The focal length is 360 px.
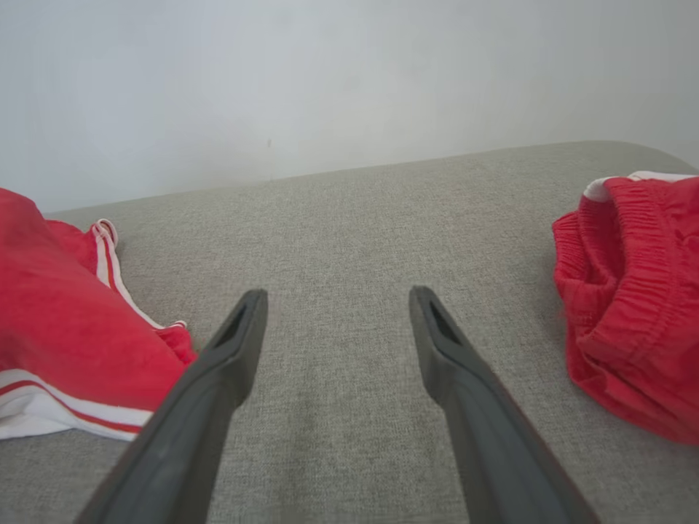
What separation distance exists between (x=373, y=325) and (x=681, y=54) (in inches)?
24.07

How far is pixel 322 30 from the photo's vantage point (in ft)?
1.481

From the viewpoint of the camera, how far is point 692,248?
0.143 metres

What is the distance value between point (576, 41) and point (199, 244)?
0.533 m

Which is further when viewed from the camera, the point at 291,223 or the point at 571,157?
the point at 571,157

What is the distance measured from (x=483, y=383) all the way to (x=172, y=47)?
552 mm

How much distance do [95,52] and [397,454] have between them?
58.9cm

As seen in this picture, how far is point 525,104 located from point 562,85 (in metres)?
0.054

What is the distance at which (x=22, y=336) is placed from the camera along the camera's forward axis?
14.7cm

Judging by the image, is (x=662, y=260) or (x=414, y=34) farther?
(x=414, y=34)

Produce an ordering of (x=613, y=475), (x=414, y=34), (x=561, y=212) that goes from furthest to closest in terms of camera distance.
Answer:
1. (x=414, y=34)
2. (x=561, y=212)
3. (x=613, y=475)

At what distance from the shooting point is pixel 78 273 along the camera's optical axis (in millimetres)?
170

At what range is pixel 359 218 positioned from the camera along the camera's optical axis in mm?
284

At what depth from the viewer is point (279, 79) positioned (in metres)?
0.483

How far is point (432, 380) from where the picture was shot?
0.284 feet

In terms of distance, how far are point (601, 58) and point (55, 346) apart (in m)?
0.647

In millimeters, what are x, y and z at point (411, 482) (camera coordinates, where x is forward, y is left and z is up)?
(136, -24, -84)

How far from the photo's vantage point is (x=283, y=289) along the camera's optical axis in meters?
0.223

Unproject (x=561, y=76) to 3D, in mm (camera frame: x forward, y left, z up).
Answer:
(486, -293, 257)

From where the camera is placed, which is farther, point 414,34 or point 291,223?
point 414,34

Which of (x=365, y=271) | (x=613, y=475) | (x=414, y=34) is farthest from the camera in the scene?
(x=414, y=34)

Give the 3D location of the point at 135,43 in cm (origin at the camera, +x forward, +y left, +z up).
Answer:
(45.2, 27.8, 28.4)

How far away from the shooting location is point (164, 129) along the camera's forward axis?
0.517 metres
